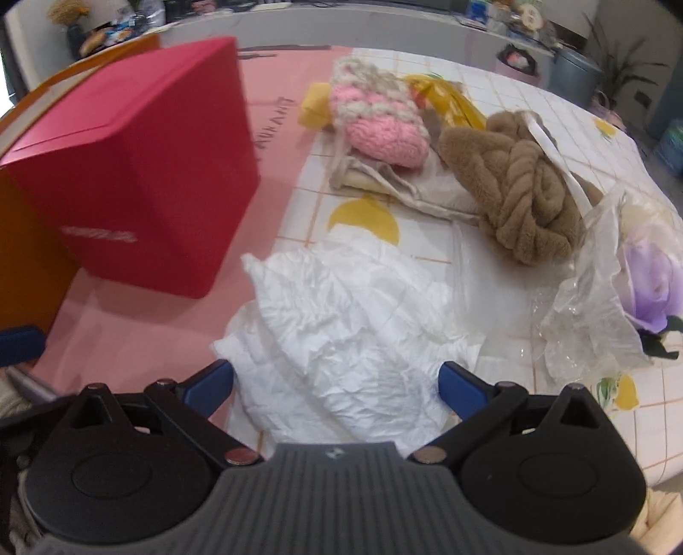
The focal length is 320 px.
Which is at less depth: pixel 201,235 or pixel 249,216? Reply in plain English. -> Measured from the camera, the closer of pixel 201,235 and pixel 249,216 is pixel 201,235.
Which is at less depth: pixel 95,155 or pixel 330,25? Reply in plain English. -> Measured from the camera, the closer of pixel 95,155 and pixel 330,25 is pixel 95,155.
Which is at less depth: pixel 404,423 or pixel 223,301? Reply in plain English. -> Measured from the camera, the closer of pixel 404,423 and pixel 223,301 is pixel 404,423.
